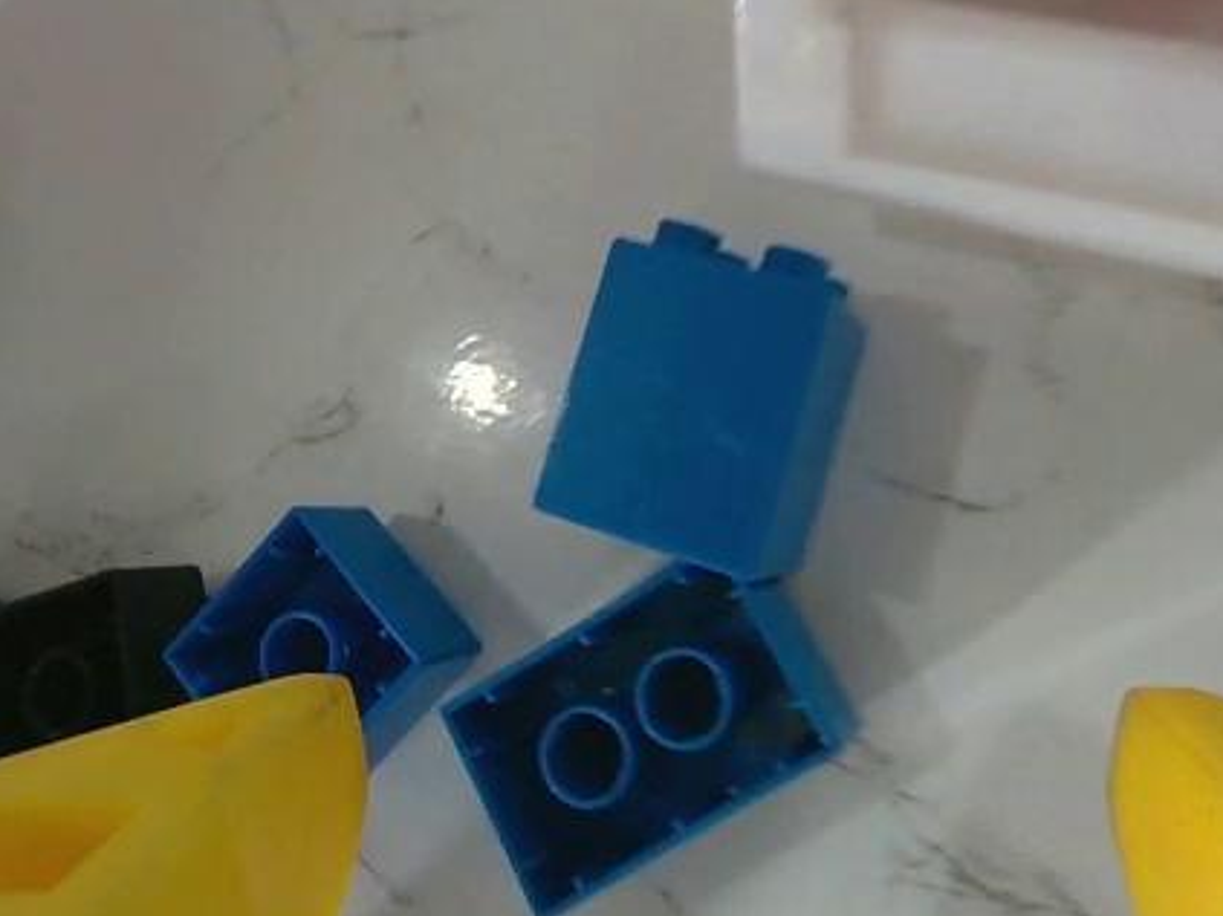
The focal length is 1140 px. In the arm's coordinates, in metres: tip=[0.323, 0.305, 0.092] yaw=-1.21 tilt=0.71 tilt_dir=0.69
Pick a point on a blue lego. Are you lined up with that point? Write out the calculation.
Blue lego: pixel (683, 700)
Going straight down, the gripper lands at: (880, 669)
Error right in the image: about -0.024 m
Error up in the image: about -0.004 m
Image right, in the arm's axes = (cos(yaw), sin(yaw)) = (cos(-1.21), sin(-1.21)) = (0.353, -0.936)
Image up, in the arm's axes = (-sin(yaw), cos(yaw)) = (0.936, 0.353)
Move = error right * image right + error up * image up = -0.024 * (0.353, -0.936) + (-0.004) * (0.936, 0.353) = (-0.012, 0.021) m
Target = tip + move = (0.323, 0.305) + (-0.012, 0.021) = (0.311, 0.326) m
Length of the move = sqrt((-0.012)^2 + 0.021^2) = 0.024 m
Lined up (within 0.02 m)? 0.024 >= 0.02, so no
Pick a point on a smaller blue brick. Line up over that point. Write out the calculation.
Smaller blue brick: pixel (331, 596)
Going straight down, the gripper lands at: (880, 669)
Error right in the image: about -0.079 m
Error up in the image: about 0.009 m
Image right, in the arm's axes = (cos(yaw), sin(yaw)) = (cos(-1.21), sin(-1.21)) = (0.353, -0.936)
Image up, in the arm's axes = (-sin(yaw), cos(yaw)) = (0.936, 0.353)
Move = error right * image right + error up * image up = -0.079 * (0.353, -0.936) + 0.009 * (0.936, 0.353) = (-0.019, 0.077) m
Target = tip + move = (0.323, 0.305) + (-0.019, 0.077) = (0.304, 0.382) m
Length of the move = sqrt((-0.019)^2 + 0.077^2) = 0.079 m
Lined up before the move (within 0.02 m)? 0.079 >= 0.02, so no
